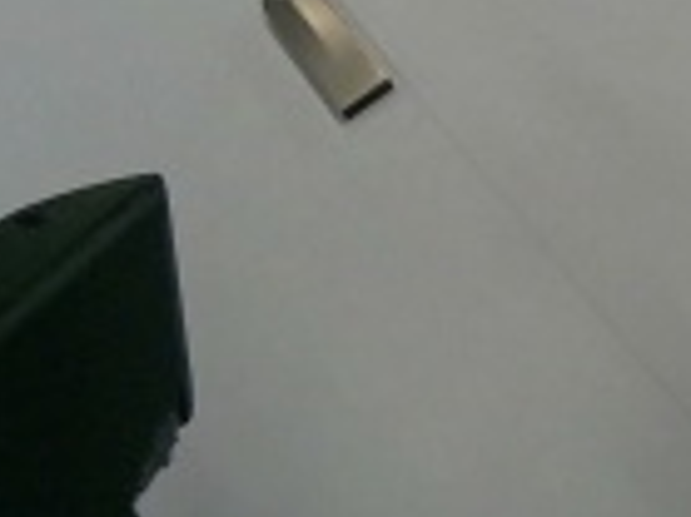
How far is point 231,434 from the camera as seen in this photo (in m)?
0.206

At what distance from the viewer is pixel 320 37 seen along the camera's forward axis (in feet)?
0.756

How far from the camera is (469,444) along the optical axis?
0.621 ft

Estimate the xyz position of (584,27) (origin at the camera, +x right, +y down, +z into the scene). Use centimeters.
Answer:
(4.8, -4.7, 21.3)

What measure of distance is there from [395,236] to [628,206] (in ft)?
0.147

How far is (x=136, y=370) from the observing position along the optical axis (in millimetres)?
89

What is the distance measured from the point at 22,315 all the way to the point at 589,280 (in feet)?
0.435

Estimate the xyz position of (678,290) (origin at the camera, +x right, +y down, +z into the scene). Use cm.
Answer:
(5.8, 0.6, 18.5)

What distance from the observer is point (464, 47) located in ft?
0.725

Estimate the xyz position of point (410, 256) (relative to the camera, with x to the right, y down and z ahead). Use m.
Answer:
(0.013, -0.001, 0.207)

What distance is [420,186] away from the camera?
21.2 cm

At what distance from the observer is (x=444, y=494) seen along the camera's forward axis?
0.188 meters

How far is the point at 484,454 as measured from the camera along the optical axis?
0.616ft

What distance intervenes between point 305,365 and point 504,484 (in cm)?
4.4

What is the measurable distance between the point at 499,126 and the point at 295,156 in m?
0.042

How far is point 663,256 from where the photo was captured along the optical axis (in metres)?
0.189
